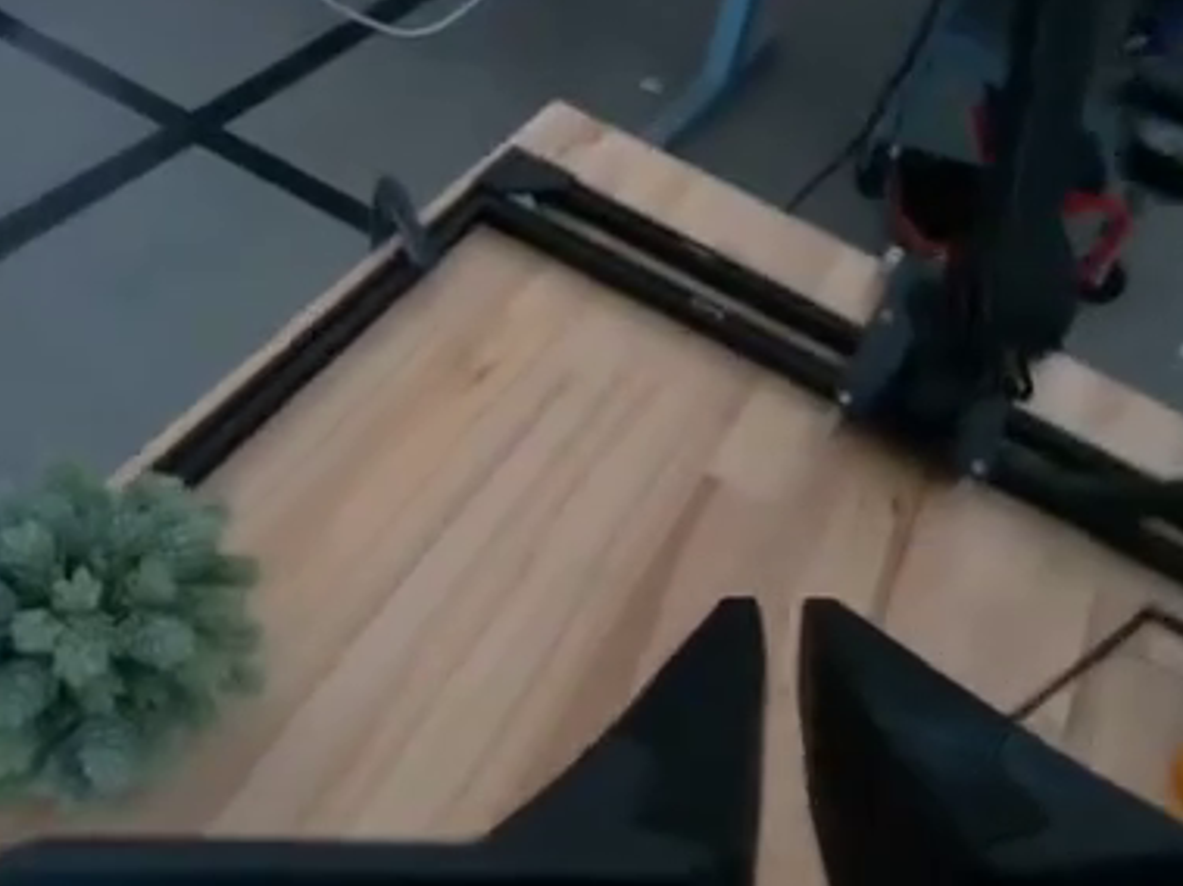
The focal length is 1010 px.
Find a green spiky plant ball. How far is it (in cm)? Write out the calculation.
Position in the image: (70, 653)
Edge pixels: (55, 796), (80, 469)
Size in the image = √((80 − 55)² + (796 − 469)²) = 328 px
Physical size ≈ 13.3 cm
Distance = focal length × physical size ÷ size in the image = 1010 × 13.3 ÷ 328 = 41.0 cm
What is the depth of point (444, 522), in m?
0.611
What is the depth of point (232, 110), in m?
2.076
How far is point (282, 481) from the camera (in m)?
0.599
